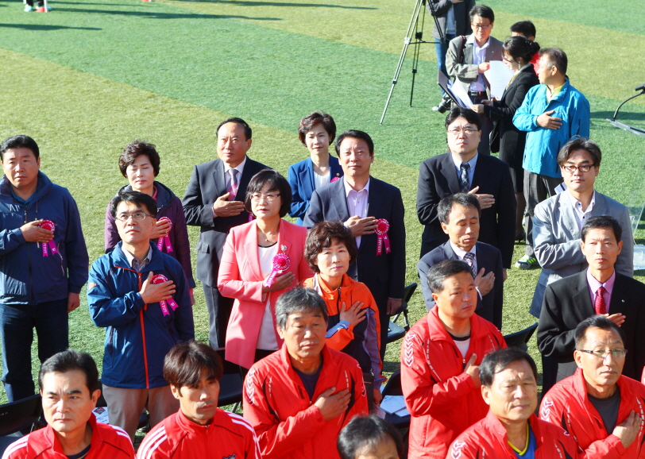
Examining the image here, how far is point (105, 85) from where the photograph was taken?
24.7 m

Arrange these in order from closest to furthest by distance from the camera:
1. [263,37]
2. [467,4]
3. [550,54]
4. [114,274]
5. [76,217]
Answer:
[114,274] < [76,217] < [550,54] < [467,4] < [263,37]

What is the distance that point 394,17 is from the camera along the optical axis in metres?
35.2

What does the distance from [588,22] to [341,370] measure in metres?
29.4

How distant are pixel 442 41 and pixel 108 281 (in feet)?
49.9

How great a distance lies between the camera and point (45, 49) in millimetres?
28469

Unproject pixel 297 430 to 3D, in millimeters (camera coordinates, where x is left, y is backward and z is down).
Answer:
(113, -6734, 910)

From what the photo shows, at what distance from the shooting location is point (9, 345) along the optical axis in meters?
9.43

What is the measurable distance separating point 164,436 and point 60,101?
684 inches

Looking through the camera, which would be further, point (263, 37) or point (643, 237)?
point (263, 37)

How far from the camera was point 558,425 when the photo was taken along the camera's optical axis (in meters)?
6.86

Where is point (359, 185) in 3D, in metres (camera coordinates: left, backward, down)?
(-0.25, -10.00, -0.30)

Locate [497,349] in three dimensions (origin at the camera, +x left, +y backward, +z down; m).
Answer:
(-0.85, -7.25, 0.58)

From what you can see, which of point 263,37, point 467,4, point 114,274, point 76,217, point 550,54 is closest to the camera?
point 114,274

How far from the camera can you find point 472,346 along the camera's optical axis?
741 centimetres

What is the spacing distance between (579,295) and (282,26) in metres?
25.1

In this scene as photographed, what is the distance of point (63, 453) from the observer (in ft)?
20.9

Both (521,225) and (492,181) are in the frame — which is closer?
(492,181)

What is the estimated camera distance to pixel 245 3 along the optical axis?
123 feet

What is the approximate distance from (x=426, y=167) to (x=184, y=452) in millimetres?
4778

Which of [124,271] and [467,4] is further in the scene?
[467,4]

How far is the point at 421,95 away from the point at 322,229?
52.8ft

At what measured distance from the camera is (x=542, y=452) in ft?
20.6
